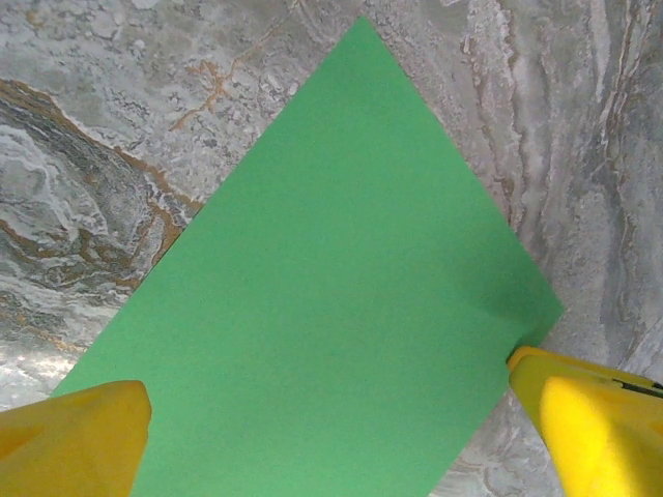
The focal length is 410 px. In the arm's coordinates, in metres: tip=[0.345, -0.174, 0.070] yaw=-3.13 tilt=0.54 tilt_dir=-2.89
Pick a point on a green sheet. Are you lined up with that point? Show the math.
Green sheet: at (318, 339)
Where the gripper would land: (262, 309)
Error right in the image: about 0.021 m
Error up in the image: about -0.017 m
Image right, in the arm's axes = (cos(yaw), sin(yaw)) = (cos(-3.13), sin(-3.13)) = (-1.000, -0.012)
Image up, in the arm's axes = (-sin(yaw), cos(yaw)) = (0.012, -1.000)
Move = error right * image right + error up * image up = 0.021 * (-1.000, -0.012) + (-0.017) * (0.012, -1.000) = (-0.021, 0.017) m
Target = tip + move = (0.345, -0.174) + (-0.021, 0.017) = (0.324, -0.157) m
Length of the move = sqrt((-0.021)^2 + 0.017^2) = 0.027 m
Lined up (within 0.02 m)? 0.027 >= 0.02, so no
